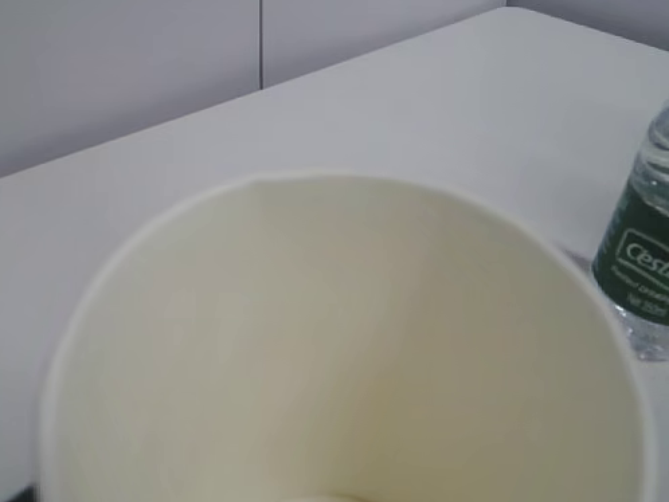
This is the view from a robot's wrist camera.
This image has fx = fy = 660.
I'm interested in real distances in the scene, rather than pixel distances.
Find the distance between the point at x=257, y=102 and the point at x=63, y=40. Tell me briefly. About 153 mm apart.
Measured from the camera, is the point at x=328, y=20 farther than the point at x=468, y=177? Yes.
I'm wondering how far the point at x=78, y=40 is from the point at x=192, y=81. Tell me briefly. About 97 mm, straight-line.
